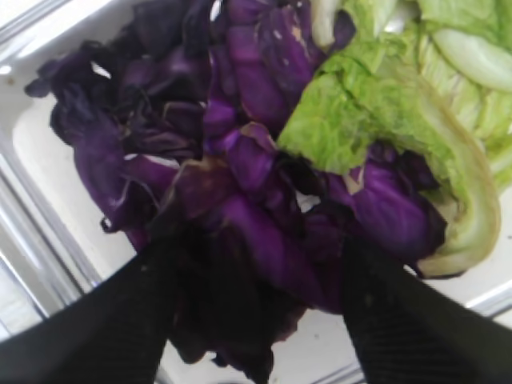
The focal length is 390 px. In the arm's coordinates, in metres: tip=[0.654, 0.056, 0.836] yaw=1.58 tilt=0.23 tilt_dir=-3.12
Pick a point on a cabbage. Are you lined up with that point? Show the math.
Cabbage: at (241, 201)
Going straight down, the gripper lands at: (260, 260)
Error right in the picture ≈ -0.006 m
Error up in the picture ≈ 0.019 m
Picture right, in the arm's axes = (cos(yaw), sin(yaw)) = (cos(1.58), sin(1.58)) = (-0.009, 1.000)
Picture up, in the arm's axes = (-sin(yaw), cos(yaw)) = (-1.000, -0.009)
Move = error right × picture right + error up × picture up = -0.006 × (-0.009, 1.000) + 0.019 × (-1.000, -0.009) = (-0.019, -0.006) m
New position = tip + move = (0.654, 0.056) + (-0.019, -0.006) = (0.635, 0.050) m
Length of the move = √((-0.019)² + (-0.006)²) = 0.01992 m
Lined up (within 0.02 m)? 0.01992 < 0.02, so yes
